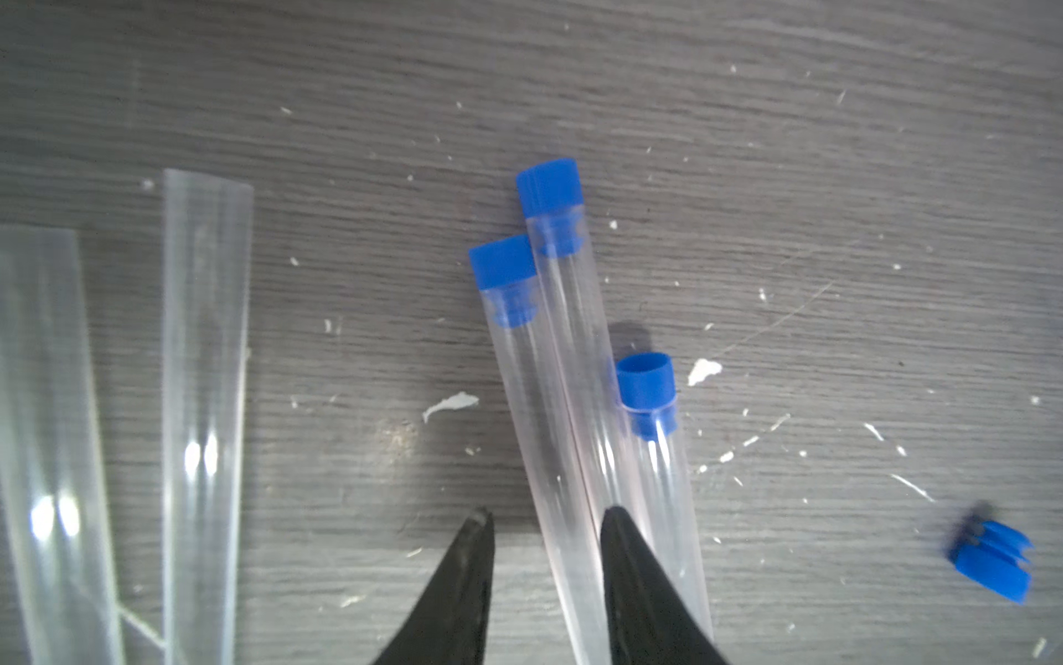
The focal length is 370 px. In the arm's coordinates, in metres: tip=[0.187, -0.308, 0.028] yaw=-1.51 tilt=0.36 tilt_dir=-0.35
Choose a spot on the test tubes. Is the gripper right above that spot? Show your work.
Test tubes: pixel (546, 460)
Where the gripper would land: (527, 493)
Gap right in the image ≈ 0.005 m
Gap up in the image ≈ 0.011 m
Image right, in the arm's axes = (cos(yaw), sin(yaw)) = (cos(-1.51), sin(-1.51)) = (0.061, -0.998)
Image up, in the arm's axes = (-sin(yaw), cos(yaw)) = (0.998, 0.061)
Move = gap right × image right + gap up × image up = 0.005 × (0.061, -0.998) + 0.011 × (0.998, 0.061) = (0.011, -0.004) m
Goal = tip + move = (0.187, -0.308) + (0.011, -0.004) = (0.198, -0.312) m
Distance to move = √(0.011² + (-0.004)²) = 0.012 m
Lined up (within 0.02 m)? 0.012 < 0.02, so yes
